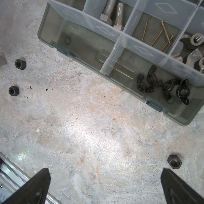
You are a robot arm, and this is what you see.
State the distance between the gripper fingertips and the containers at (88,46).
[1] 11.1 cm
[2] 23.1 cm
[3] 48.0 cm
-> [2] 23.1 cm
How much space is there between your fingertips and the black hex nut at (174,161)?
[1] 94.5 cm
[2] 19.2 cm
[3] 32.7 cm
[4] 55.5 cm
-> [2] 19.2 cm
